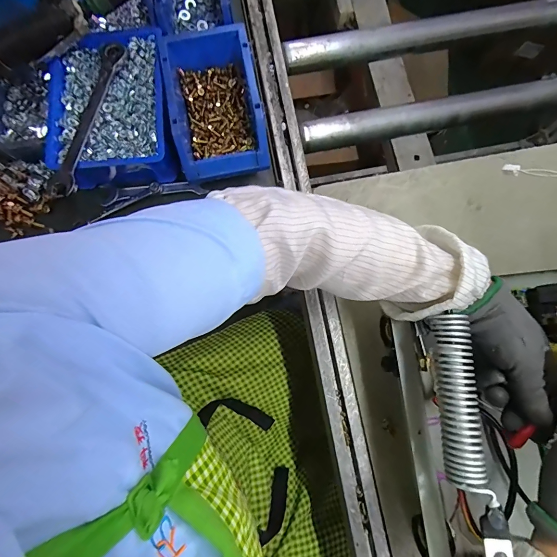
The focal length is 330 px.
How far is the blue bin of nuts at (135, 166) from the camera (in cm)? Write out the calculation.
Edge pixels: (117, 30), (117, 186)
True span ~ 21.3 cm
Span in pixels = 186 - 30 = 156 px
Depth = focal length * true span / span in pixels = 330 * 21.3 / 156 = 45.1 cm
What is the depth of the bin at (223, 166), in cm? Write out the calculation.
Edge pixels: (201, 31), (228, 177)
True span ~ 20.2 cm
Span in pixels = sqrt((228 - 201)**2 + (177 - 31)**2) = 148 px
Depth = focal length * true span / span in pixels = 330 * 20.2 / 148 = 45.0 cm
